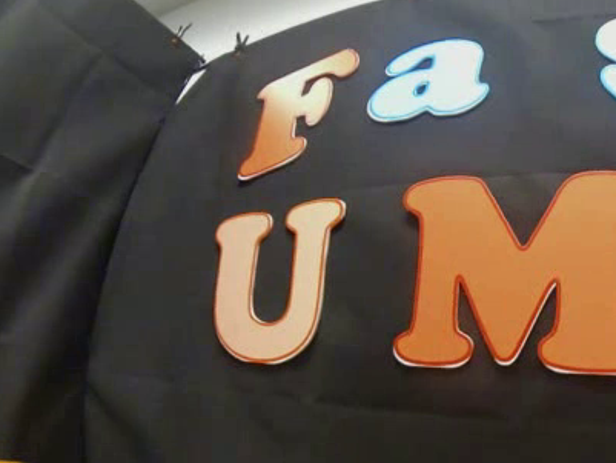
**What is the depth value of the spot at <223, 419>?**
788 mm

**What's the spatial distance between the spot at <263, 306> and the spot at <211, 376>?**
175 mm

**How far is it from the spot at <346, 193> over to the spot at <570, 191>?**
362 mm

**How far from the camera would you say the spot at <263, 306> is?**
817 mm

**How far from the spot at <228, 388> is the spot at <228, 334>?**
104 mm

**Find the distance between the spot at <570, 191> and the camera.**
561 mm

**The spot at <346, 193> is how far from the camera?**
809 mm

